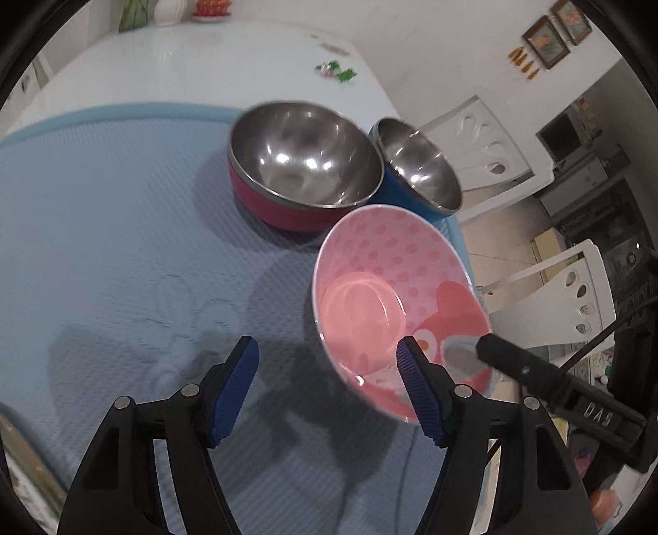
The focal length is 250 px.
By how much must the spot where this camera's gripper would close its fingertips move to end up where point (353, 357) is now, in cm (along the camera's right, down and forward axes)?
(2.0, 2.6, 4.7)

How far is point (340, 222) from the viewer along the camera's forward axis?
0.14m

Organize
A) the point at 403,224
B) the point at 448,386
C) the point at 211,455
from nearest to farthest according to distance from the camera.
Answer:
the point at 448,386 → the point at 211,455 → the point at 403,224

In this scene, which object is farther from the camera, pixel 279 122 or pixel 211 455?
pixel 279 122

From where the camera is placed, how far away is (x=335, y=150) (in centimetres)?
19.6

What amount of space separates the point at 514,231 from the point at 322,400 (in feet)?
9.72

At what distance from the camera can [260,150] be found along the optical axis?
7.13 inches

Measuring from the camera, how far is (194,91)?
0.752 feet

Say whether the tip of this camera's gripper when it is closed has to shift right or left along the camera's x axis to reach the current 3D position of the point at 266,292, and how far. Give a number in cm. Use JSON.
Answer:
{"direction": "left", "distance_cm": 4.2}

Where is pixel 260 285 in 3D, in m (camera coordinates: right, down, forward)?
(-0.047, 0.008, 0.176)

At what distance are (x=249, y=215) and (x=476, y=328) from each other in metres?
0.20

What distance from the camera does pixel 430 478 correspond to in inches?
6.43

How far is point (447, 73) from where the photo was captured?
0.63 metres

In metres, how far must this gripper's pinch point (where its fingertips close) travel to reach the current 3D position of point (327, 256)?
0.05

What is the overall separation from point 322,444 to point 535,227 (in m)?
4.12

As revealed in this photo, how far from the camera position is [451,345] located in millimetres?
167

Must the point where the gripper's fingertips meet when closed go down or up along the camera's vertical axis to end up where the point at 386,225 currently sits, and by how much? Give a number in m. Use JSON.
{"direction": "up", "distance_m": 0.069}

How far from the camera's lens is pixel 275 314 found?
0.564 ft

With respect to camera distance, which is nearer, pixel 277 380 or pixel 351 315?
pixel 277 380

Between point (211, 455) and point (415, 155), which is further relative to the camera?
point (415, 155)

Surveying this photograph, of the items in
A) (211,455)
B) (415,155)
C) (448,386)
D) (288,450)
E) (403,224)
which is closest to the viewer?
(448,386)

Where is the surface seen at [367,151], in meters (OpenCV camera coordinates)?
(0.033, -0.100, 0.187)

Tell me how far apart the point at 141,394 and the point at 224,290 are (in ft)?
0.31

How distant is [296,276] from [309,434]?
0.12 m

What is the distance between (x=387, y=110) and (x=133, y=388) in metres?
0.52

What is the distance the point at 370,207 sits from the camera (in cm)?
15.6

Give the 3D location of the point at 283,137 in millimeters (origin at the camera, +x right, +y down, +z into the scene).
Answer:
(-36, -115, 188)
